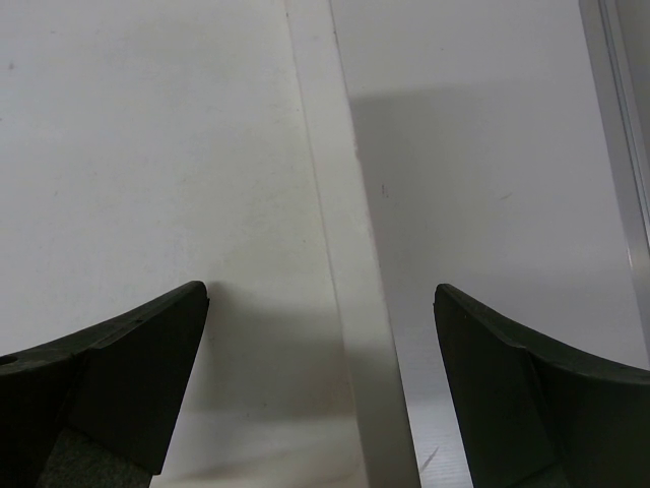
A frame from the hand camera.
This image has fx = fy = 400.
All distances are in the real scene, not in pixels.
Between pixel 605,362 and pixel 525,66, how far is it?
Roughly 0.428 metres in a straight line.

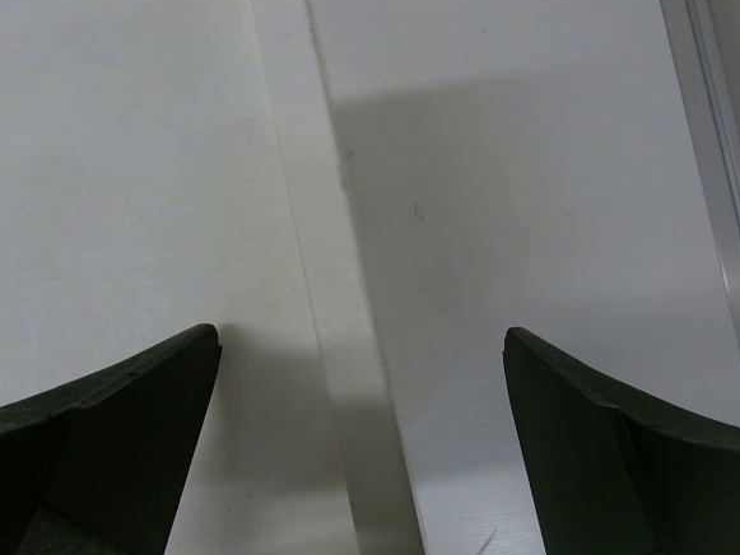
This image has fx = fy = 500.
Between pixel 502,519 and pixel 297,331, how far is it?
Roughly 0.300 metres in a straight line.

